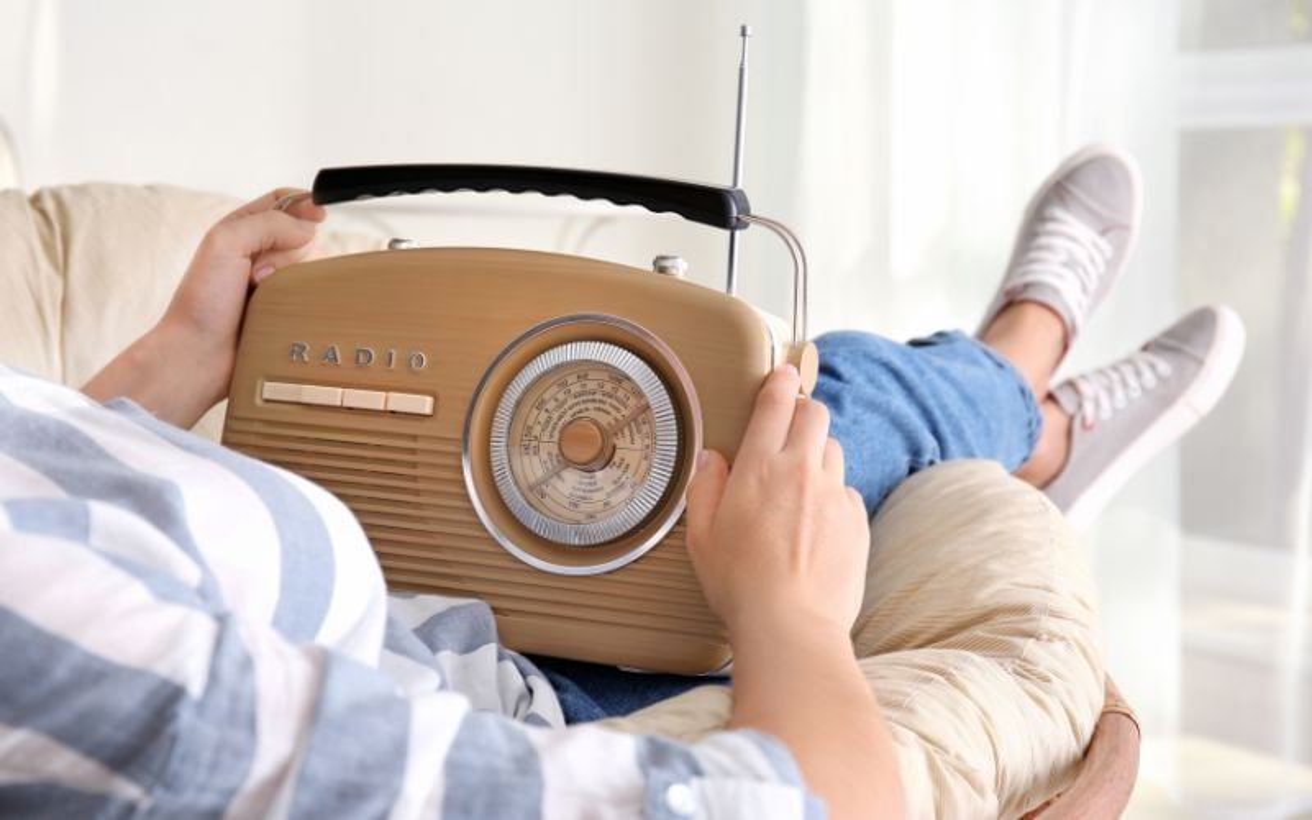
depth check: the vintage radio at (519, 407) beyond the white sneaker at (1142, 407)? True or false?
false

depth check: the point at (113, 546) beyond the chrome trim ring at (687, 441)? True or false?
false

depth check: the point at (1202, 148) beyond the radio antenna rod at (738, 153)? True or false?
true

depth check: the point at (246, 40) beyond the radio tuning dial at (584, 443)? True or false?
true

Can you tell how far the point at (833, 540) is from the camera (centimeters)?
101.1 cm

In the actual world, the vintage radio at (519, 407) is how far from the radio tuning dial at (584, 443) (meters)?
0.043 m

